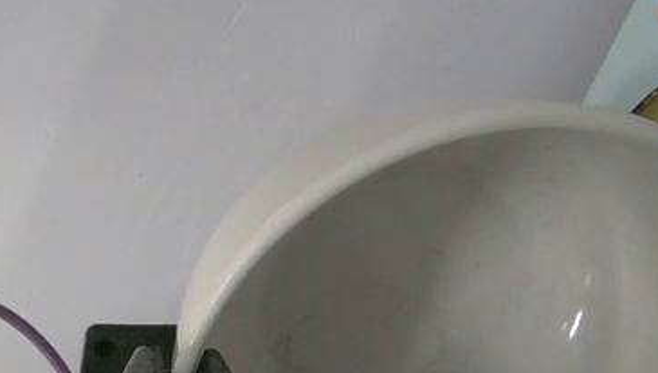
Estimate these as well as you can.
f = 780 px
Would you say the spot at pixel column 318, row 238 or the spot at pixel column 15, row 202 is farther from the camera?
The spot at pixel column 15, row 202
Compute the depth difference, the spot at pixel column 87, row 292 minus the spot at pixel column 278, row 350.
Approximately 56.5 centimeters
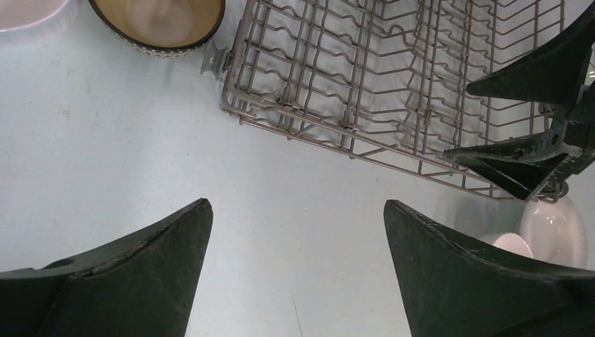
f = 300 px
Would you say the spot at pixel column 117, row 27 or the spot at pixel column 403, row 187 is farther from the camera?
The spot at pixel column 403, row 187
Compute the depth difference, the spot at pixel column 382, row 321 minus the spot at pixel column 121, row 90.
Approximately 9.6 centimeters
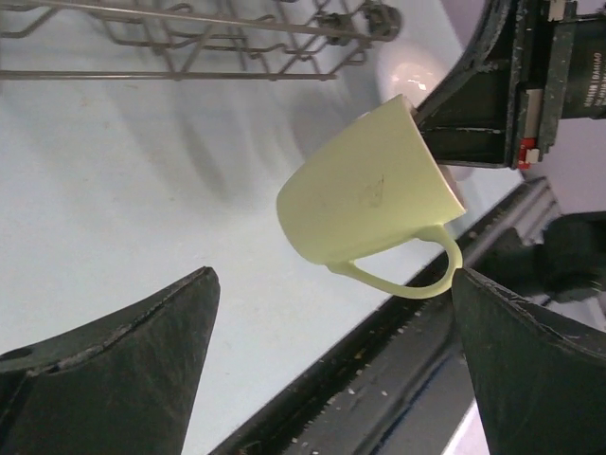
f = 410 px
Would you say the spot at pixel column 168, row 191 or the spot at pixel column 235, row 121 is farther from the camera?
The spot at pixel column 235, row 121
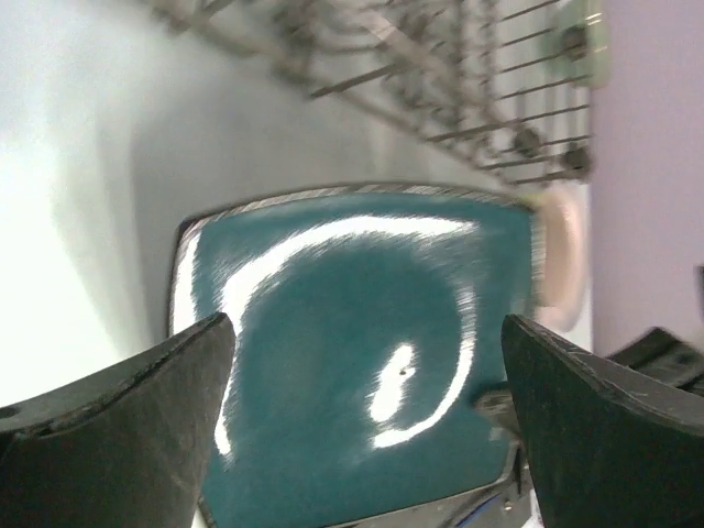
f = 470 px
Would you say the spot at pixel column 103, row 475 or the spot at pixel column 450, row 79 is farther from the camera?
The spot at pixel column 450, row 79
